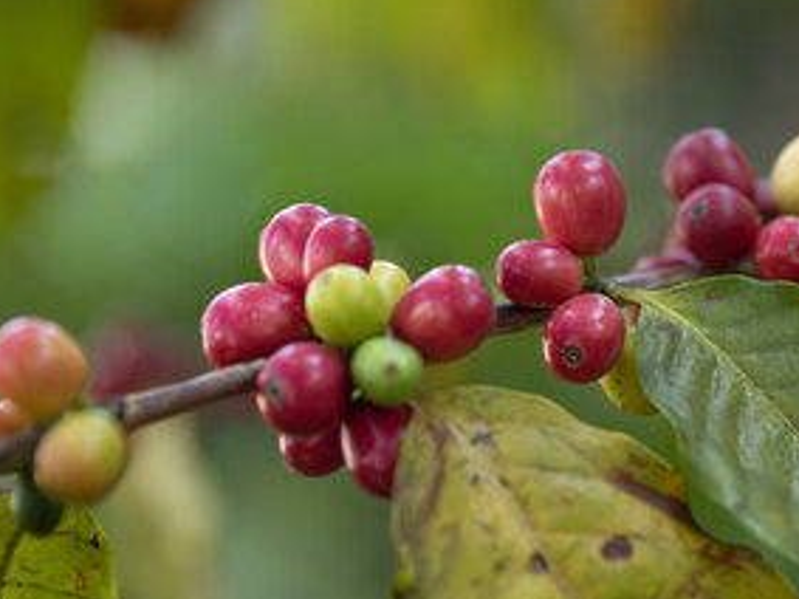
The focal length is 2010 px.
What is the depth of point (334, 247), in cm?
28.7
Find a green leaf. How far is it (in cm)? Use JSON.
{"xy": [1, 15], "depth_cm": 54.3}
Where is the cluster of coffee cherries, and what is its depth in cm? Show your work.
Location: (343, 340)
Edge pixels: (280, 213), (391, 490)
Size in pixels = sqrt((391 - 280)^2 + (490 - 213)^2) = 298 px
Physical size: about 4.1 cm
Distance = focal length * physical size / size in pixels = 2010 * 4.1 / 298 = 27.7 cm
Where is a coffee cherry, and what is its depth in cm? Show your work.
Location: (580, 202)
Edge pixels: (563, 153), (597, 252)
Size in pixels = sqrt((597 - 563)^2 + (252 - 153)^2) = 105 px
Physical size: about 1.5 cm
Distance = focal length * physical size / size in pixels = 2010 * 1.5 / 105 = 28.7 cm
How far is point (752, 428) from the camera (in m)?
0.27
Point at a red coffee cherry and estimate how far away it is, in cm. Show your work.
Location: (252, 323)
Edge pixels: (204, 340), (303, 303)
Size in pixels = sqrt((303 - 204)^2 + (340 - 303)^2) = 106 px
Physical size: about 1.5 cm
Distance = focal length * physical size / size in pixels = 2010 * 1.5 / 106 = 28.4 cm
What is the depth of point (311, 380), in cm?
26.9
